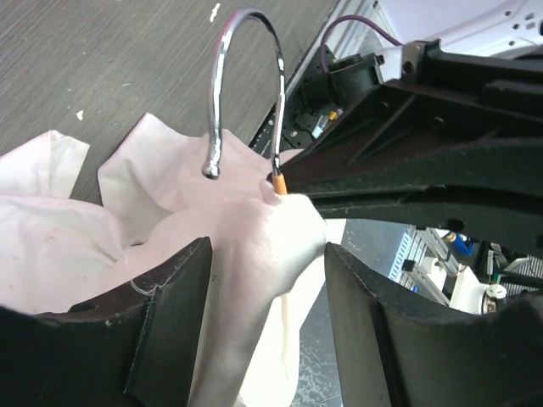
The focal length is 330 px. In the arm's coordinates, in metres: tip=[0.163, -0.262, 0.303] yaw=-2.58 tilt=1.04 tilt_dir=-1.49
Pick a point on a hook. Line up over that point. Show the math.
Hook: at (280, 186)
Where the gripper would land: (266, 242)
Gap right in the picture ≈ -0.001 m
Gap up in the picture ≈ 0.024 m
Picture right, in the arm's axes = (cos(yaw), sin(yaw)) = (cos(-2.58), sin(-2.58)) = (-0.846, -0.533)
Picture up, in the arm's axes = (-sin(yaw), cos(yaw)) = (0.533, -0.846)
Move = gap right * picture right + gap up * picture up = -0.001 * (-0.846, -0.533) + 0.024 * (0.533, -0.846) = (0.014, -0.020) m
Goal = tip + move = (0.163, -0.262) + (0.014, -0.020) = (0.177, -0.282) m
Length of the move = sqrt(0.014^2 + (-0.020)^2) = 0.024 m
Lined up before moving (within 0.02 m)? 0.024 >= 0.02, so no
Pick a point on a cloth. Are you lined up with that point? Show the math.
Cloth: at (161, 205)
Where the gripper would land: (266, 242)
Gap right in the picture ≈ 0.060 m (measured parallel to the ground, though from here the point appears left of the landing spot)
Gap up in the picture ≈ 0.011 m
Picture right, in the arm's axes = (cos(yaw), sin(yaw)) = (cos(-2.58), sin(-2.58)) = (-0.846, -0.533)
Picture up, in the arm's axes = (-sin(yaw), cos(yaw)) = (0.533, -0.846)
Move = gap right * picture right + gap up * picture up = 0.060 * (-0.846, -0.533) + 0.011 * (0.533, -0.846) = (-0.045, -0.041) m
Goal = tip + move = (0.163, -0.262) + (-0.045, -0.041) = (0.118, -0.303) m
Length of the move = sqrt((-0.045)^2 + (-0.041)^2) = 0.061 m
Lined up (within 0.02 m)? 0.061 >= 0.02, so no
